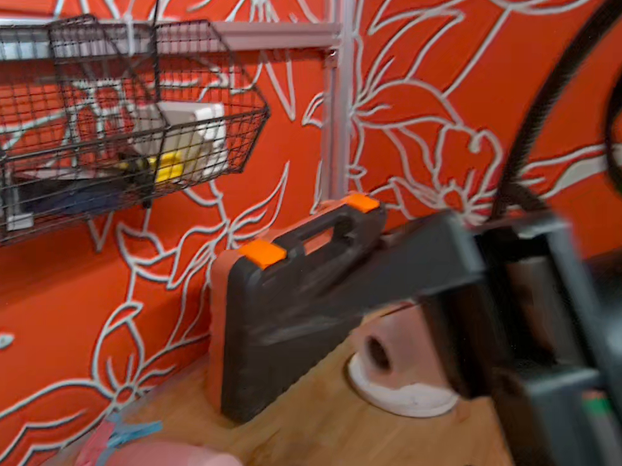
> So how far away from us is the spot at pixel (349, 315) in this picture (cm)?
Approximately 14.3 cm
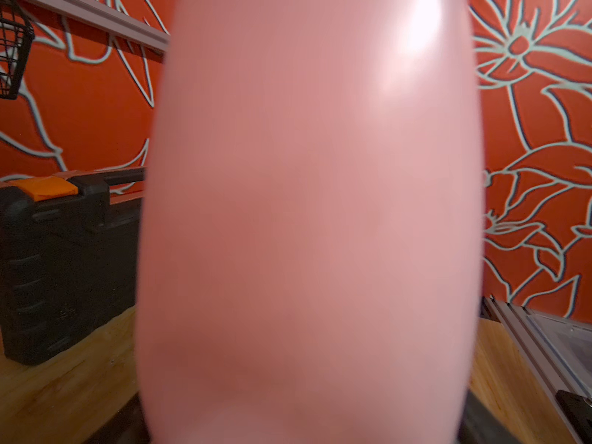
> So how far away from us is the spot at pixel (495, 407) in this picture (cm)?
Approximately 29.6 cm
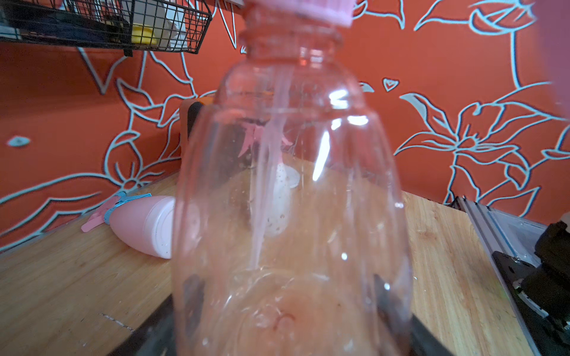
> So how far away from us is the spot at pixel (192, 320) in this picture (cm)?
Approximately 9.2 cm
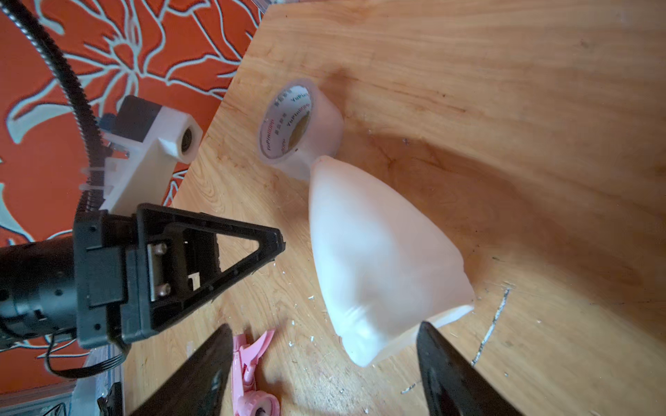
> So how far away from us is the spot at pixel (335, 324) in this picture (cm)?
Approximately 12.7 cm
